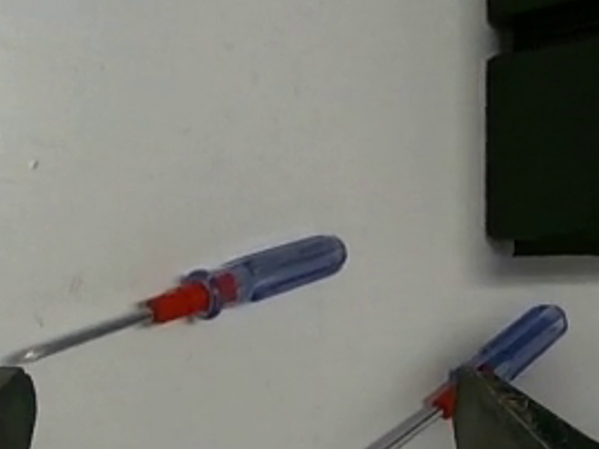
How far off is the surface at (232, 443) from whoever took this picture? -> 365 millimetres
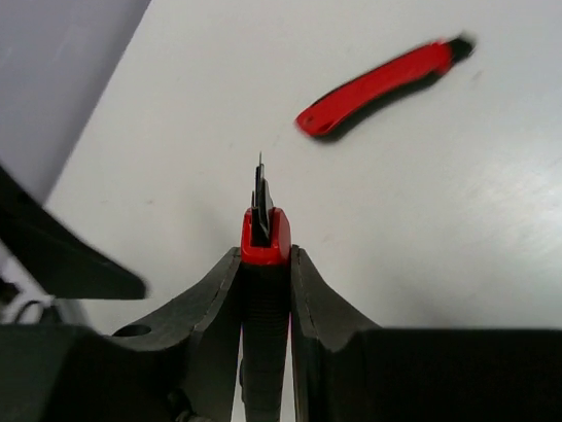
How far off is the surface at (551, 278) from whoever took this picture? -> 260 millimetres
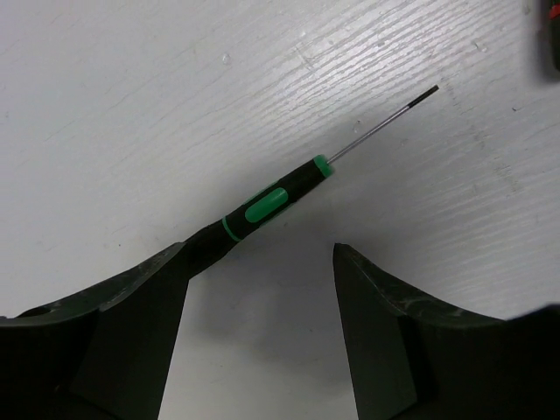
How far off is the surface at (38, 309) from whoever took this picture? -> 79 millimetres
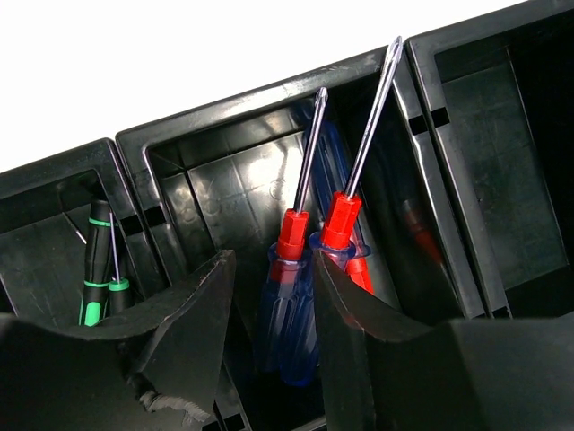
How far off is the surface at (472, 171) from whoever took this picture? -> 226 millimetres
